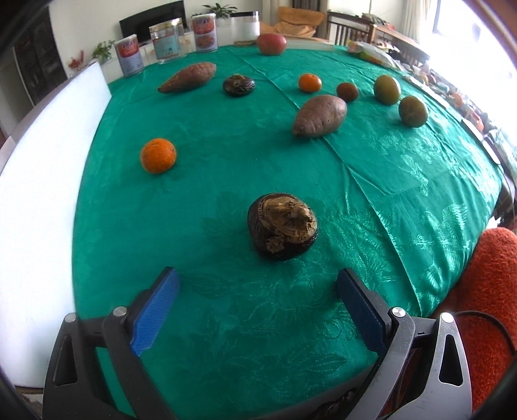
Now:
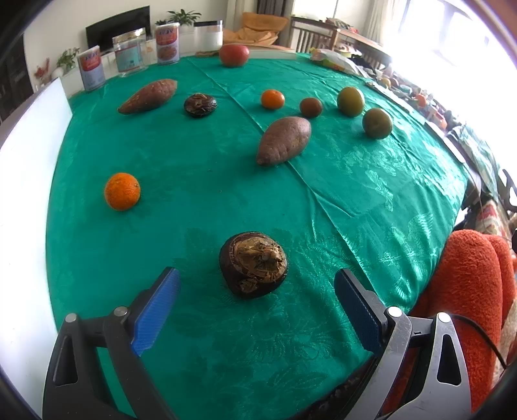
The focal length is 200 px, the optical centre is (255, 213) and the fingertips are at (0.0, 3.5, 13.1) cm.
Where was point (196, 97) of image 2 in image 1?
[234, 77]
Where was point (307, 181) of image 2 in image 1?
[342, 156]
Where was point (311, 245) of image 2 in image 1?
[343, 216]
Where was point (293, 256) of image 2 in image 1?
[324, 224]
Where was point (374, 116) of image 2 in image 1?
[409, 104]
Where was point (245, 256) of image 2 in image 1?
[274, 212]
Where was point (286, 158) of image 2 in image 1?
[322, 132]
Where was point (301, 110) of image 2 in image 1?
[338, 94]
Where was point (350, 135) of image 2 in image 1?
[386, 121]
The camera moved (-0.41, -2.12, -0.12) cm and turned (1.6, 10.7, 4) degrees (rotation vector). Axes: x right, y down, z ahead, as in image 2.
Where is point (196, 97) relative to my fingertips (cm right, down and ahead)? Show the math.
Match in image 1: (234, 77)
Lens distortion: too large to triangulate
Estimated depth ≈ 21.3 cm
Right of the camera ≈ -7.5 cm
Down from the camera ≈ -14.7 cm
From the fingertips = (right, down, depth) - fingertips = (-7.5, -14.7, 21.3) - (0.0, 3.5, 13.1) = (-7.5, -18.2, 8.2) cm
Would closing now pinch that exact spot? no
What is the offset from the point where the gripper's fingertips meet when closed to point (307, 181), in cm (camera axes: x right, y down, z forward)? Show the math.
Match in image 1: (342, 156)
Lens distortion: too large to triangulate
Estimated depth ≈ 18.1 cm
Right of the camera = (x - centre x) × depth / focal length = (307 - 255) × 18.1 / 200 = 4.7 cm
Down from the camera = (y - centre y) × depth / focal length = (181 - 213) × 18.1 / 200 = -2.9 cm
From the fingertips = (right, down, depth) - fingertips = (4.7, -2.9, 18.1) - (0.0, 3.5, 13.1) = (4.7, -6.4, 5.0) cm
Would closing now pinch that exact spot? no
